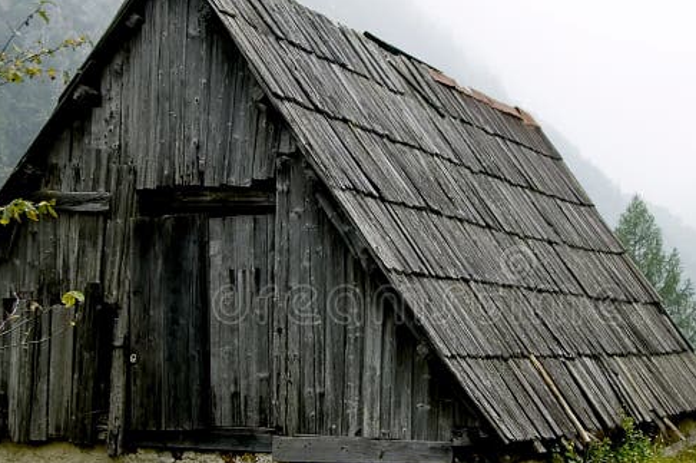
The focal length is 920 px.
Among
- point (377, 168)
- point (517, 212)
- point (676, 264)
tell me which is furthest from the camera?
point (676, 264)

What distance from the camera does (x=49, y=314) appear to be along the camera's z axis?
1003cm

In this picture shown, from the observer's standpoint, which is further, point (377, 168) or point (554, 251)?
point (554, 251)

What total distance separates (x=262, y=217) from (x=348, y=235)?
112 cm

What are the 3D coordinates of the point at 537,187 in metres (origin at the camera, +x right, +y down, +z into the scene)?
(2.90, -0.68, 13.88)

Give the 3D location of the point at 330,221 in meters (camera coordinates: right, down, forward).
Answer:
(-0.16, -0.09, 8.48)

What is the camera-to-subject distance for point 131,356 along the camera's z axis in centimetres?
951

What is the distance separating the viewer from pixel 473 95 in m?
15.2

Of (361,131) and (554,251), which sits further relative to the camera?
(554,251)

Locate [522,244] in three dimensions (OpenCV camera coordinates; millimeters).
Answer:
(2187, 159, 11417)

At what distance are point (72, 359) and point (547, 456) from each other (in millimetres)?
5011

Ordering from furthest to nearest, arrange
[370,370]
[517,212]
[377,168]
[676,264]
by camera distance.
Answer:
[676,264]
[517,212]
[377,168]
[370,370]

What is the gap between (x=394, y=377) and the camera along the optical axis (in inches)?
317

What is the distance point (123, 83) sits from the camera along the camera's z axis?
999 cm

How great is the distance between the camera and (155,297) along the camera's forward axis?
9.50 m

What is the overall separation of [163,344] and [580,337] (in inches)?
185

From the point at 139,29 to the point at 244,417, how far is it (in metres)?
4.22

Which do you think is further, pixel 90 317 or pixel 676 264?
pixel 676 264

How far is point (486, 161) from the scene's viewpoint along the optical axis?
12894 millimetres

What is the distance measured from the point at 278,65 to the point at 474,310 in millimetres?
3193

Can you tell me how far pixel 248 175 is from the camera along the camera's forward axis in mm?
9070

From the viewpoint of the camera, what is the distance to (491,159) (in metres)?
13.1

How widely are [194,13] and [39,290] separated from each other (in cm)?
337
